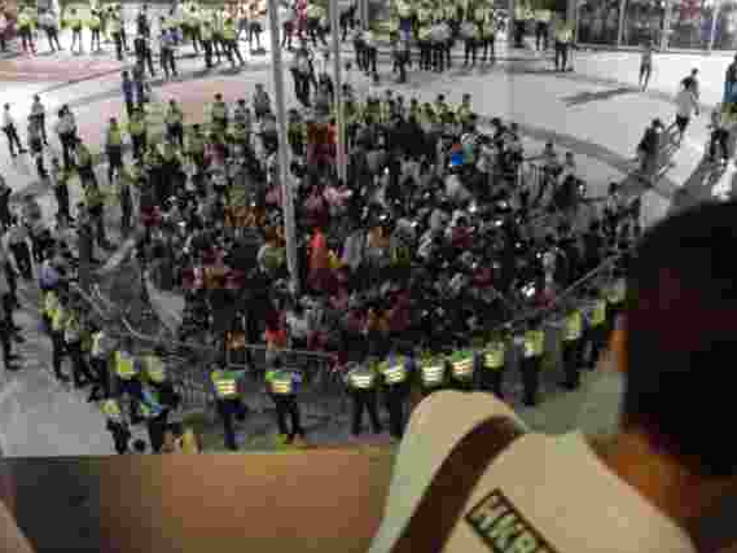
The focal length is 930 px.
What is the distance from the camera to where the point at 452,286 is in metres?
11.3

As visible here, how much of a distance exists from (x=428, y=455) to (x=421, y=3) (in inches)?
862

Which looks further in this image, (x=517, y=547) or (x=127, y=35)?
(x=127, y=35)

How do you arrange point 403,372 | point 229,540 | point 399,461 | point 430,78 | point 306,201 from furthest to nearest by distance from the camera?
point 430,78, point 306,201, point 403,372, point 229,540, point 399,461

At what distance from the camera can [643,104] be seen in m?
20.0

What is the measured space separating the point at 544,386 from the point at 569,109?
384 inches

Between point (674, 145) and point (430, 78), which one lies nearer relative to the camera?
point (674, 145)

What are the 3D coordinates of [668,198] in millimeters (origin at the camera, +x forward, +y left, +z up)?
(16081, -4980, 1296)

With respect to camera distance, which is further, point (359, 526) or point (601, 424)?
point (601, 424)

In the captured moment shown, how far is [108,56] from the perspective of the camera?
24578 millimetres

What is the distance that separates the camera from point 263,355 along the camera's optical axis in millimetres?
11392

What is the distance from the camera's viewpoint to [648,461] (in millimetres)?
1274

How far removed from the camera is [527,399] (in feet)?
36.2

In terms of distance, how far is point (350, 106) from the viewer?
17.8 meters

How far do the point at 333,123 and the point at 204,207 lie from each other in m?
3.62

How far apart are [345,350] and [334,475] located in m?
8.27

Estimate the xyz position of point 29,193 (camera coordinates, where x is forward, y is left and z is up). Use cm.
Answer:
(1712, 640, 156)

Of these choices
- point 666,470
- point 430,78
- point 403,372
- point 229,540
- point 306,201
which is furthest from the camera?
point 430,78

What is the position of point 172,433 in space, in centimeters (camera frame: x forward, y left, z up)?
(1036, 220, -177)

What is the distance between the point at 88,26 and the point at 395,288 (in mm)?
16412

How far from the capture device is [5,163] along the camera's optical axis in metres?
18.6

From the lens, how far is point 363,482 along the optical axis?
8.32ft

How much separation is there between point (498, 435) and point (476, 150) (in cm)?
1408
